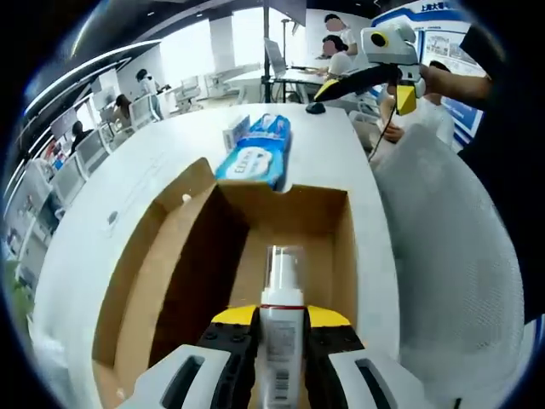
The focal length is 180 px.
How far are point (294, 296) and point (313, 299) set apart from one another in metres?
0.118

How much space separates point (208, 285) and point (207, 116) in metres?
0.736

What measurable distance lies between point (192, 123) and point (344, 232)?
2.394 ft

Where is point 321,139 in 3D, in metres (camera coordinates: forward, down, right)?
(0.442, -0.227, 0.107)

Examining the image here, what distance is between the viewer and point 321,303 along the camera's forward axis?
19.9 cm

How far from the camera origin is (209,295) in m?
0.188

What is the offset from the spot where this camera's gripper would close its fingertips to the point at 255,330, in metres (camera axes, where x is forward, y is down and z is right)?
(-0.036, 0.010, -0.013)

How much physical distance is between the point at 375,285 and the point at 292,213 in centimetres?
15.0

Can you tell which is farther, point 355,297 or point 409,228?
point 409,228

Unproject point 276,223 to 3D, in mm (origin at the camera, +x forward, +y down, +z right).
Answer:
(249, 1, -8)

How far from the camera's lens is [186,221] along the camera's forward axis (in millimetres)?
181

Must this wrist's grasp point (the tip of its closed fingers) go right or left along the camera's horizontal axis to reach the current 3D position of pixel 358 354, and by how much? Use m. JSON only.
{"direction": "right", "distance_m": 0.033}

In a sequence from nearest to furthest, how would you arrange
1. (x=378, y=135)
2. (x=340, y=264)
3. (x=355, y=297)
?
(x=355, y=297) < (x=340, y=264) < (x=378, y=135)

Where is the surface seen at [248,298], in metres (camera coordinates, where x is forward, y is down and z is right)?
(0.207, 0.093, -0.042)

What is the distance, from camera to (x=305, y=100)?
163.6 cm

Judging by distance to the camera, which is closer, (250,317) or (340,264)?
(250,317)

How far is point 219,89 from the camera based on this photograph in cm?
323.5

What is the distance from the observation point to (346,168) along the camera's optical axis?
0.362 meters

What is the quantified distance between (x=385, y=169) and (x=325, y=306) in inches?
12.16

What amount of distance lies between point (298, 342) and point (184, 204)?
23.9 cm

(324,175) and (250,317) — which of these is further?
(324,175)

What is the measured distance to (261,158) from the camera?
327 millimetres

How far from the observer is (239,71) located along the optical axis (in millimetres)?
2952

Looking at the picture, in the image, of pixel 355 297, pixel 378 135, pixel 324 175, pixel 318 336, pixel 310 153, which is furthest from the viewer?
pixel 378 135

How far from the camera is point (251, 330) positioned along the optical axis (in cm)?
8.2

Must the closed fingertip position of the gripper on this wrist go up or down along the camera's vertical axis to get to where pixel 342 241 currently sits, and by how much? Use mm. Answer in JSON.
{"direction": "up", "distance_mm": 30}

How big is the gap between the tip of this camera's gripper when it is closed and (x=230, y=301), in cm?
11.3
